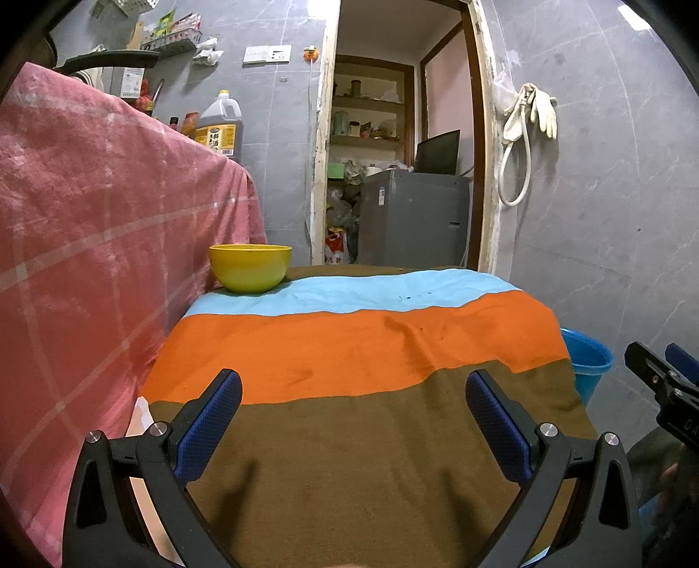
What is the distance between the striped cloth at (350, 393) and the spot at (565, 255), measured point to point? 95.0 cm
what is distance between the spot at (482, 207) and the spot at (494, 132) 34.5 cm
The striped cloth at (350, 393) is how far from the camera? 18.7 cm
Distance of the spot at (452, 203) from the lens? 130.8 cm
Determine the distance from the spot at (151, 456) to the spot at (239, 275). 33.8 cm
how far the spot at (452, 203) from the spot at (198, 468) 148.4 cm
